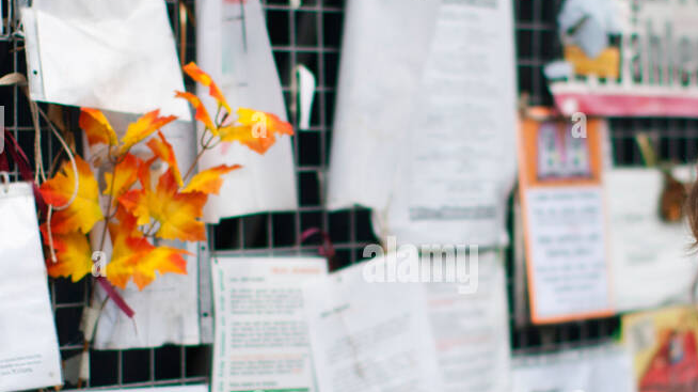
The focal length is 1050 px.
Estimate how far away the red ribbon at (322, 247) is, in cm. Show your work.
Edges: (300, 234), (334, 253)
Actual span ~ 6.6 cm
Apparent span = sqrt((334 - 300)**2 + (253 - 234)**2) = 39 px
Depth = focal length * actual span / apparent span = 1050 * 6.6 / 39 = 177.7 cm
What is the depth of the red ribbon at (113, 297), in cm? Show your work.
Edges: (100, 276), (130, 318)
Actual span ~ 7.6 cm
Apparent span = sqrt((130 - 100)**2 + (318 - 276)**2) = 52 px
Depth = focal length * actual span / apparent span = 1050 * 7.6 / 52 = 153.5 cm
